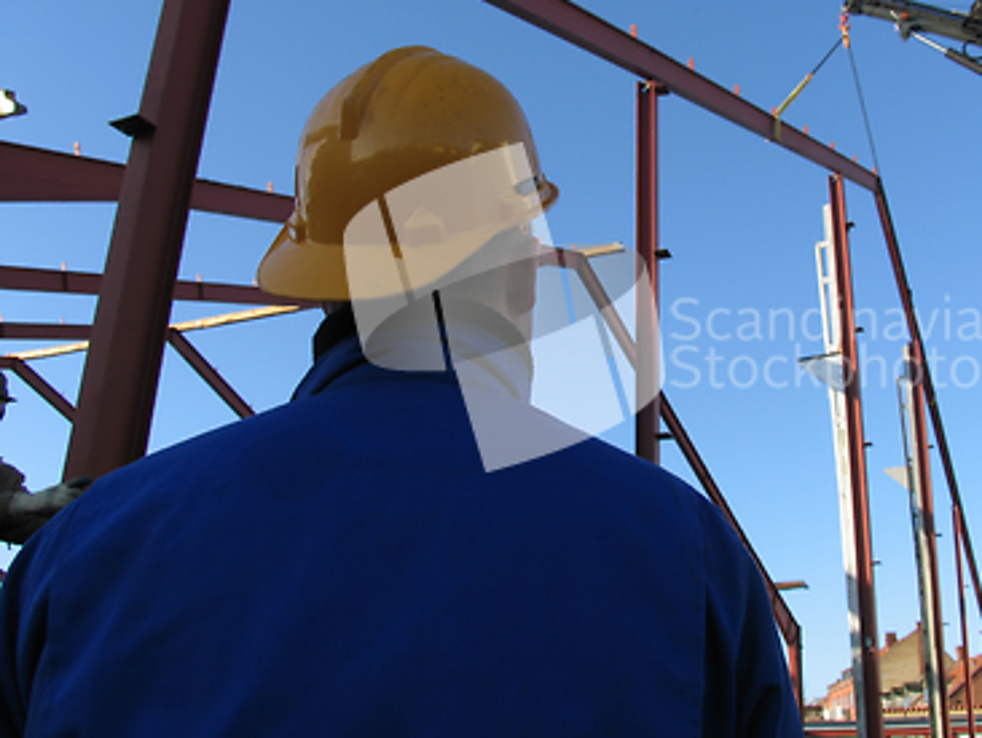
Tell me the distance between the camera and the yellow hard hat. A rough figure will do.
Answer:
Roughly 1153 millimeters.
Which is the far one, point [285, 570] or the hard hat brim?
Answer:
The hard hat brim.
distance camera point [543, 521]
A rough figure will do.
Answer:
Roughly 912 millimeters.
